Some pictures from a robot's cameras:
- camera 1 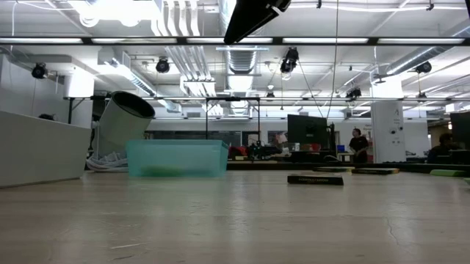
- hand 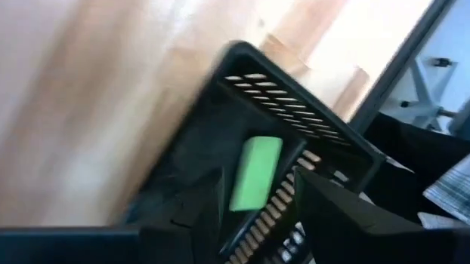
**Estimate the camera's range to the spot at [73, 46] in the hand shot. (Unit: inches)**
4.7 inches

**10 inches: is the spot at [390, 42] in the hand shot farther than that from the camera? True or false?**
false

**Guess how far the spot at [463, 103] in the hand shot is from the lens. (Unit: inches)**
54.4 inches

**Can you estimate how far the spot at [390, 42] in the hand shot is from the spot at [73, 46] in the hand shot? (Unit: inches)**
8.2 inches

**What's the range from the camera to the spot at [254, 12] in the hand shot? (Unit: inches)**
5.6 inches

